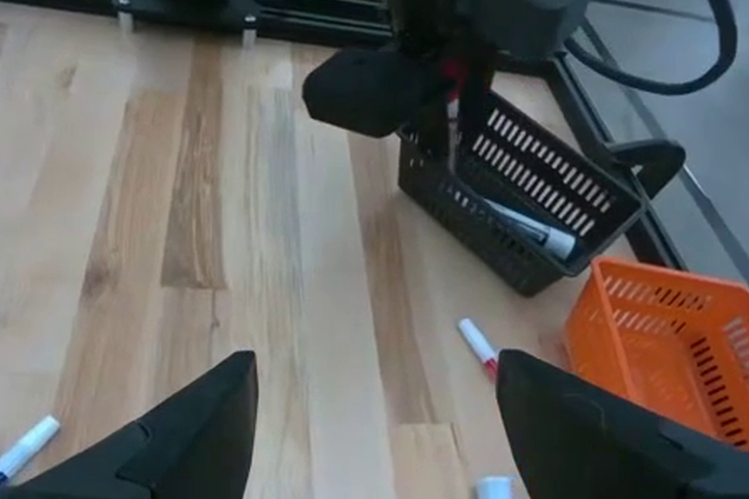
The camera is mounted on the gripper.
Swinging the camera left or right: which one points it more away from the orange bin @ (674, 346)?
left
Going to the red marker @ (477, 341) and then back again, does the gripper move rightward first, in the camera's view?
yes
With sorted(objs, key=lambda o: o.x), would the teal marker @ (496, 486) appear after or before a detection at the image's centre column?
after
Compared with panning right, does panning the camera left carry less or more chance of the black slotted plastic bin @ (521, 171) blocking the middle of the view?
less
